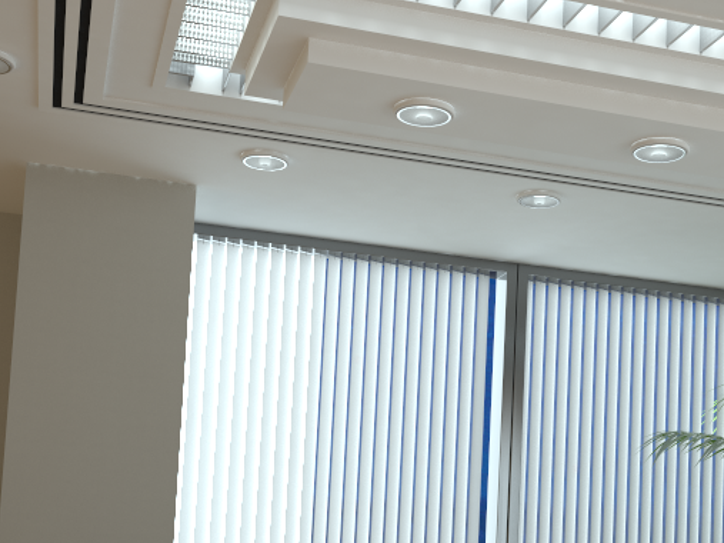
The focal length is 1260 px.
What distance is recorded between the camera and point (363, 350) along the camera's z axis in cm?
717

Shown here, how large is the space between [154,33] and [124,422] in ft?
6.75

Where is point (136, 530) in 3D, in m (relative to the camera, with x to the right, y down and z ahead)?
(-1.07, 1.22, 5.89)

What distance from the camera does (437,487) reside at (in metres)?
7.09

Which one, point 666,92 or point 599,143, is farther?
point 599,143

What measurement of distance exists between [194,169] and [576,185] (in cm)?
179

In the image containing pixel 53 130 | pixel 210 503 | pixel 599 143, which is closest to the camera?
pixel 599 143

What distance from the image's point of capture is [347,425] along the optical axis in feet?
23.2

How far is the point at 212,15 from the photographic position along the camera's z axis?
462 cm

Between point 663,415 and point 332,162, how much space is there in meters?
2.89

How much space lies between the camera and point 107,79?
5122mm

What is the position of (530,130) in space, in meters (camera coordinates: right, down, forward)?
(0.63, -0.52, 4.84)

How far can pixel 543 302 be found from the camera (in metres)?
7.51

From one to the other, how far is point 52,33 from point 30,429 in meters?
2.00

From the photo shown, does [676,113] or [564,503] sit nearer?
[676,113]

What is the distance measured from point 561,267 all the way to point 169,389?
8.43 feet

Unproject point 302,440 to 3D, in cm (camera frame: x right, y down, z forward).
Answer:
(-34, 94, 700)

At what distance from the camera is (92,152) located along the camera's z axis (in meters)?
5.97

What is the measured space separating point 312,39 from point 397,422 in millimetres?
3187

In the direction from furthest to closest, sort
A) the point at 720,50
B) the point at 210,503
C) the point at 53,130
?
1. the point at 210,503
2. the point at 53,130
3. the point at 720,50

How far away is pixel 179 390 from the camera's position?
20.0 feet

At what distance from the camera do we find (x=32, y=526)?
5783 millimetres

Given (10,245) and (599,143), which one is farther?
(10,245)
